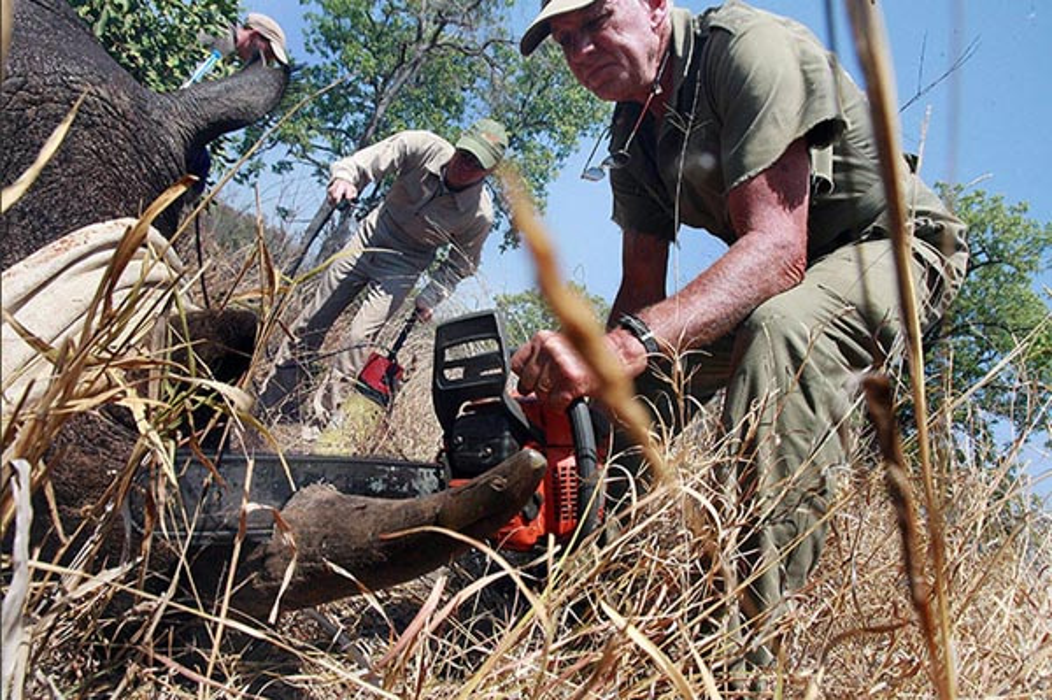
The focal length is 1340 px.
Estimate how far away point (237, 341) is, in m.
1.97
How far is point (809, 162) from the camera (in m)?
2.33
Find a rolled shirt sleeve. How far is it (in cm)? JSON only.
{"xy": [770, 95], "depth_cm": 231.2}
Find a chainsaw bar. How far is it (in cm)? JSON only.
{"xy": [283, 486], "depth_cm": 191.9}
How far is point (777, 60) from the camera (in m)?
2.37
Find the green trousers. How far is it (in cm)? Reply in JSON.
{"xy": [795, 404], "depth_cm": 207.7}
